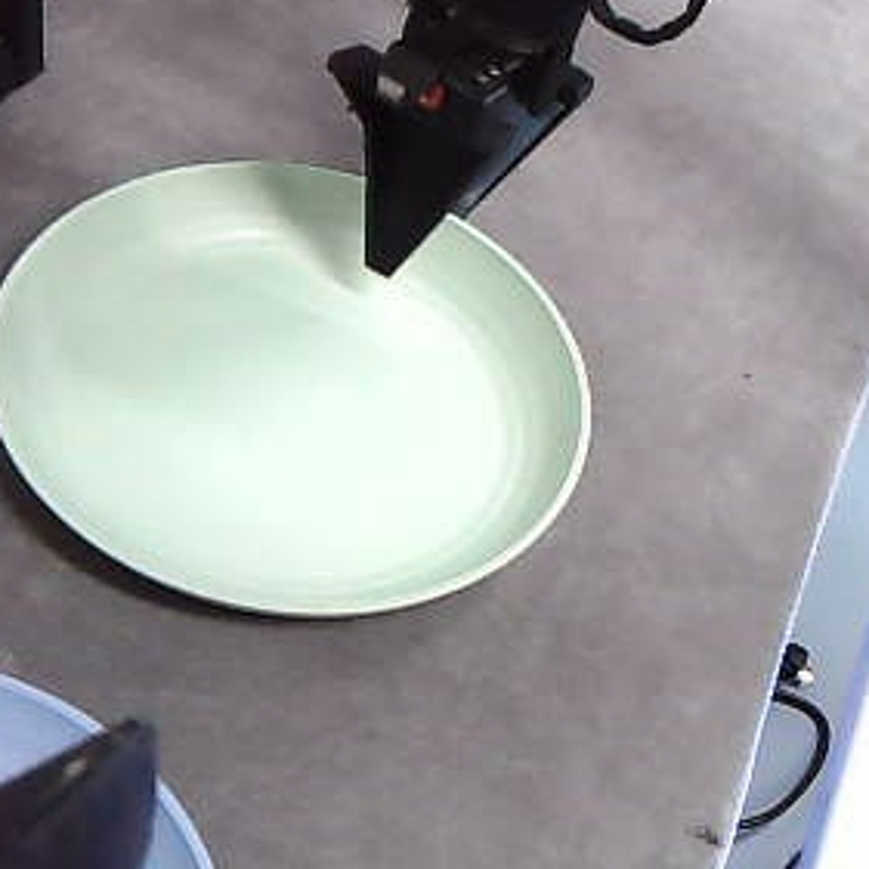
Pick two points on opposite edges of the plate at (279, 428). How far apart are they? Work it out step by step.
True size ≈ 20.0 cm
Edges: (8, 277), (560, 504)
Size in the image = √((560 − 8)² + (504 − 277)²) = 597 px
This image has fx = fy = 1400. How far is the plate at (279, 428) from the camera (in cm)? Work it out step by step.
Depth = focal length × true size ÷ size in the image = 1400 × 20.0 ÷ 597 = 46.9 cm
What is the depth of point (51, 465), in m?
0.442
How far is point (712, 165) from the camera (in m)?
0.654
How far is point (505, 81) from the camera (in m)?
0.479
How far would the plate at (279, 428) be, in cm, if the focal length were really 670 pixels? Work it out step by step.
Depth = focal length × true size ÷ size in the image = 670 × 20.0 ÷ 597 = 22.4 cm
